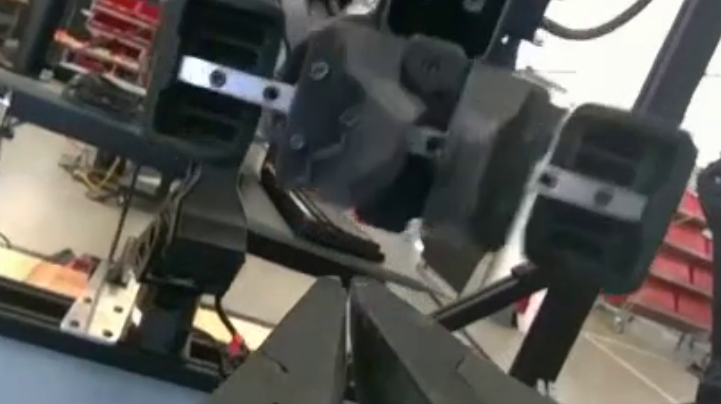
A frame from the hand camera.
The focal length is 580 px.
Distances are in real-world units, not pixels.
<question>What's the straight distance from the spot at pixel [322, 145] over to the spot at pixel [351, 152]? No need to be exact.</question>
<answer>approx. 1 cm</answer>
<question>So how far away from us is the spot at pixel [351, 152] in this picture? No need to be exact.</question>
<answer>approx. 19 cm</answer>
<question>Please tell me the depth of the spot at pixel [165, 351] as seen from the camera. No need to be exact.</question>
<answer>approx. 50 cm</answer>
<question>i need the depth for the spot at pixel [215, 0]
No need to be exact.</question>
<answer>approx. 19 cm</answer>
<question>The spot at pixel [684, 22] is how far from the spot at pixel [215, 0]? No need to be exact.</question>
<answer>approx. 51 cm</answer>
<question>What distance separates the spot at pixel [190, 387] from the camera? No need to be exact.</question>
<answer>approx. 50 cm</answer>
